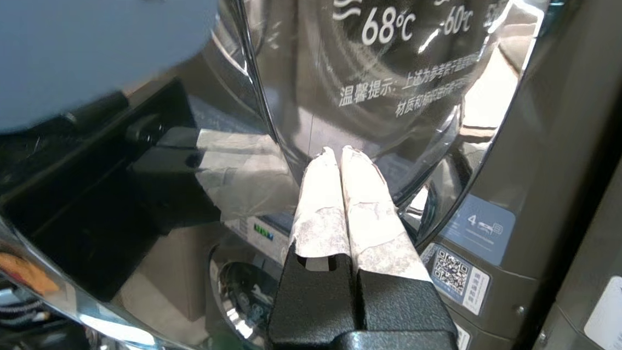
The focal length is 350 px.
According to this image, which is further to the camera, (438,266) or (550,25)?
(438,266)

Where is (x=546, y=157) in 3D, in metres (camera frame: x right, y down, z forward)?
(0.294, -0.022, 0.442)

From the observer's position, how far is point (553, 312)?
47.7 centimetres

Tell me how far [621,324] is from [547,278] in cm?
12.1

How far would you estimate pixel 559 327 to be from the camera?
0.464 meters

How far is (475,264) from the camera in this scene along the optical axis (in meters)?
0.560

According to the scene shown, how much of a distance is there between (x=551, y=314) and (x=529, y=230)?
0.118 m

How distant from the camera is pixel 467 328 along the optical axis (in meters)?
0.603

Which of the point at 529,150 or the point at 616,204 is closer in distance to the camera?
the point at 616,204

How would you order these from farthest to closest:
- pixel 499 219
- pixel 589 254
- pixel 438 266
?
1. pixel 438 266
2. pixel 499 219
3. pixel 589 254

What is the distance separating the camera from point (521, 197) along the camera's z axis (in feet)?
1.563

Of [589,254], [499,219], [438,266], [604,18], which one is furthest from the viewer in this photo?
[438,266]

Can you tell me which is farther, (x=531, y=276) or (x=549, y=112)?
(x=531, y=276)

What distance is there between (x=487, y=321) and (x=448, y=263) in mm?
107

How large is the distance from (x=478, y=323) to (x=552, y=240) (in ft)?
0.651

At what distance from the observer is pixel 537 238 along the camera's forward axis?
484mm

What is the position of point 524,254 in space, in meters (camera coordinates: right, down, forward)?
(0.302, 0.113, 0.501)

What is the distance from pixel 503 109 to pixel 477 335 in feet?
1.249

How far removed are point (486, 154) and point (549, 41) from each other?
15.9cm

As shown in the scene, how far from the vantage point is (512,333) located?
0.563 metres

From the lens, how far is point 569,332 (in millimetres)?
446

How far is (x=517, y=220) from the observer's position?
19.23 inches

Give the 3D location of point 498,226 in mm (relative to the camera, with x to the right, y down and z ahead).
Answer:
(269, 74, 511)
